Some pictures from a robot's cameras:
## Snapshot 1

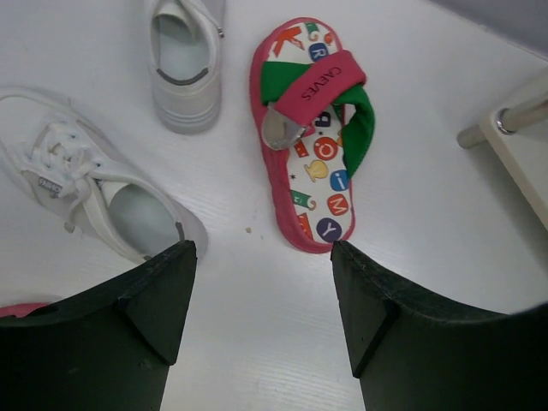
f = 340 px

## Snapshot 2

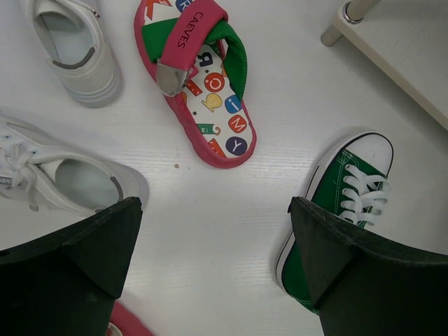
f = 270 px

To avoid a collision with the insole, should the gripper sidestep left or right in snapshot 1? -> right
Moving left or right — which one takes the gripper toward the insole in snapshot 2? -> left
